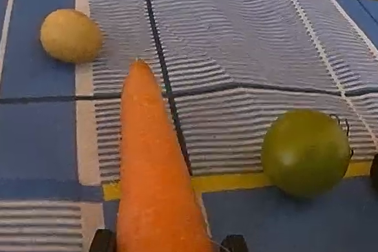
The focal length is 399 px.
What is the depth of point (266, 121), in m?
0.17
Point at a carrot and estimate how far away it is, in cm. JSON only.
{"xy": [162, 207], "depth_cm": 11.2}
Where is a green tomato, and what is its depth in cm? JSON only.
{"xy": [306, 152], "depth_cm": 12.9}
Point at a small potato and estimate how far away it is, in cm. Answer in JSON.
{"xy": [71, 35], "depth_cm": 16.6}
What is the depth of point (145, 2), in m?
0.21
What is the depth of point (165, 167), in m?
0.12
